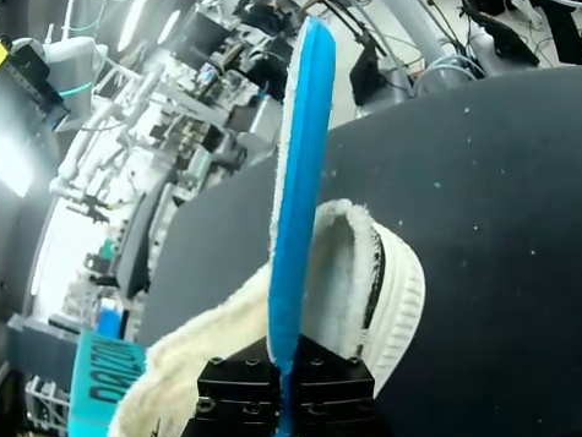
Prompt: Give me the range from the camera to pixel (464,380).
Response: roughly 87 mm

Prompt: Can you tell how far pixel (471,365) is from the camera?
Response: roughly 88 mm

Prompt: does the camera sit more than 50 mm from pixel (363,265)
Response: yes

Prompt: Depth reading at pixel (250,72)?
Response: roughly 1884 mm

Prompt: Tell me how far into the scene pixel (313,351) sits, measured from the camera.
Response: roughly 86 mm

